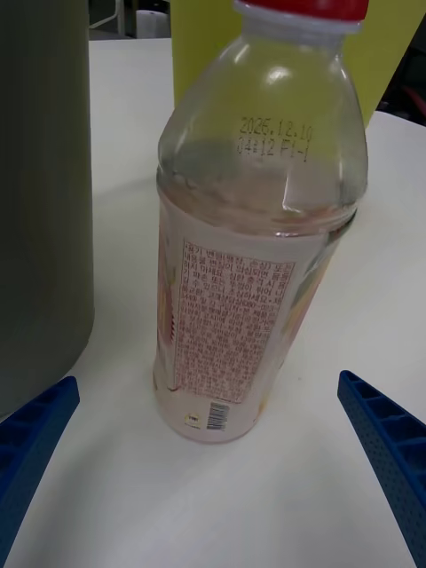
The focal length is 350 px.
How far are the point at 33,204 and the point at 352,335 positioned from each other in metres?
0.223

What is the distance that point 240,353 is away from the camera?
13.5 cm

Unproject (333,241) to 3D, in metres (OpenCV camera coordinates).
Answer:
(0.037, -0.013, 0.106)

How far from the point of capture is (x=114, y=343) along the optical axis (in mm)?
226

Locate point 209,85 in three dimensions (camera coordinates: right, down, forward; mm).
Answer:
(0, -53, 92)

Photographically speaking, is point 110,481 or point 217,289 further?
point 110,481

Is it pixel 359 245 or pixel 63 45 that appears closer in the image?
pixel 63 45

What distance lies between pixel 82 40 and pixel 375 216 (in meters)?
0.344

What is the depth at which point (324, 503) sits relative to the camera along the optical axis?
0.174 m

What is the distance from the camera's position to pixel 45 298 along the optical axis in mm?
150

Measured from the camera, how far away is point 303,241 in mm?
98

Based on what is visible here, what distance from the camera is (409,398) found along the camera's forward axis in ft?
0.731

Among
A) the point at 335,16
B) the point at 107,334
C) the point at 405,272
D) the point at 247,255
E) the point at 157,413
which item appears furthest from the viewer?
the point at 405,272

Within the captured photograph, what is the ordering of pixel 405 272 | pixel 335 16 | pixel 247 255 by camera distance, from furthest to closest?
pixel 405 272
pixel 247 255
pixel 335 16

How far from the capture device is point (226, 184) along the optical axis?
0.300ft

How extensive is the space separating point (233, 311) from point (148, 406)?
0.109m

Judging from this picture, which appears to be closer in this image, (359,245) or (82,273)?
(82,273)

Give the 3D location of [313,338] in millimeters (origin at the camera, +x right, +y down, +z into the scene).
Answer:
(73, 38, 248)

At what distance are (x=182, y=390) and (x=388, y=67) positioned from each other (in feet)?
0.823

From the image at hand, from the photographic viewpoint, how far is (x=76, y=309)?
186 millimetres

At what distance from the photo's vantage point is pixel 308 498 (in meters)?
0.174

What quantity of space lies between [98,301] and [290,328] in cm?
16.0

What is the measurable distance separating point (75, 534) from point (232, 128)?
176 mm
